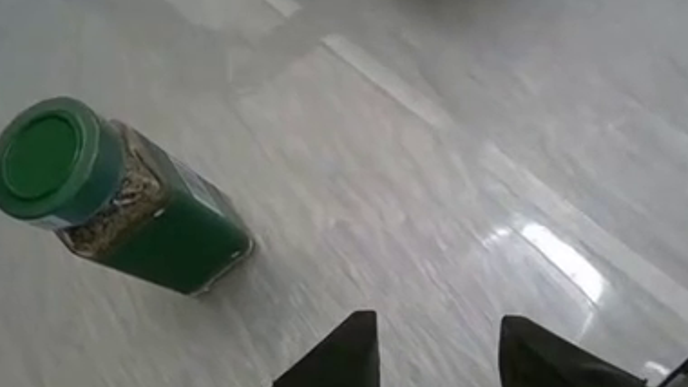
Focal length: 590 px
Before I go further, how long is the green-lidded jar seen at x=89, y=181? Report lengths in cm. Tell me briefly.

At full length, the green-lidded jar seen at x=89, y=181 measures close to 10.7 cm.

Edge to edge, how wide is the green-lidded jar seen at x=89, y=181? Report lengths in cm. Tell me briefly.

The width of the green-lidded jar seen at x=89, y=181 is 4.8 cm.

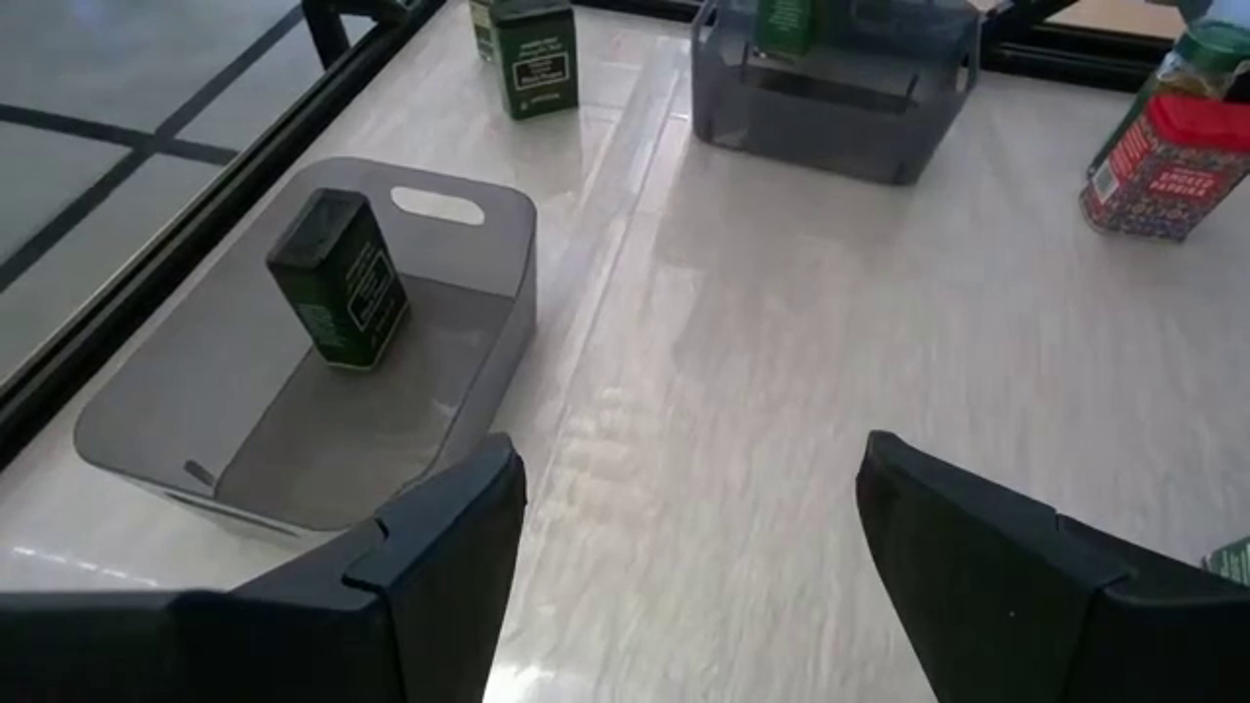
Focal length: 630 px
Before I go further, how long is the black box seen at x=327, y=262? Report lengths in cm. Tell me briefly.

At full length, the black box seen at x=327, y=262 measures close to 9.7 cm.

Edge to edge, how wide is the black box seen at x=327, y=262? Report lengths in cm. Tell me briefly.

The width of the black box seen at x=327, y=262 is 6.5 cm.

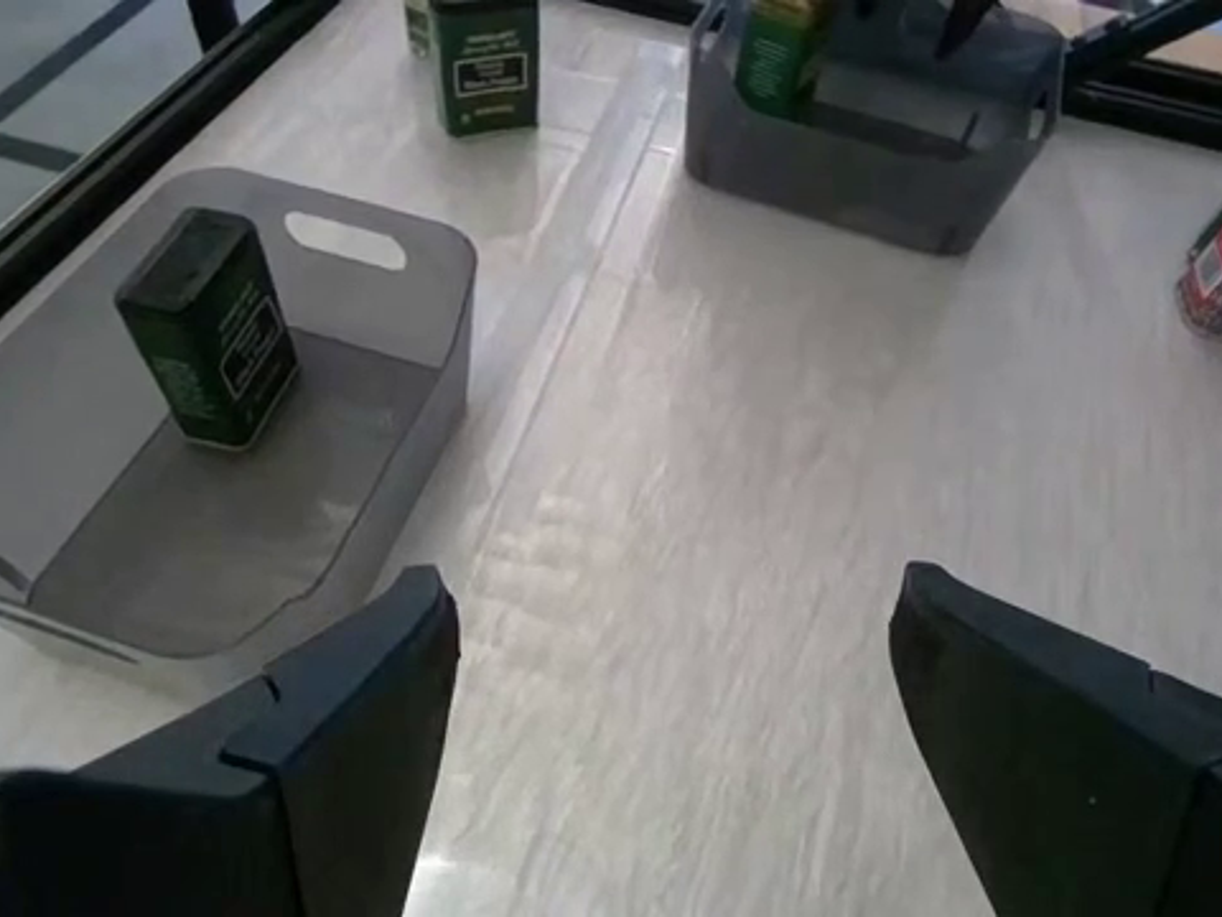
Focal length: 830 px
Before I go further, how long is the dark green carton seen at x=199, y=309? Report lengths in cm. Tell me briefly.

At full length, the dark green carton seen at x=199, y=309 measures close to 9.3 cm.

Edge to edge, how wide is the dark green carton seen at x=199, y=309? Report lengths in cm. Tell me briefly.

The width of the dark green carton seen at x=199, y=309 is 6.5 cm.

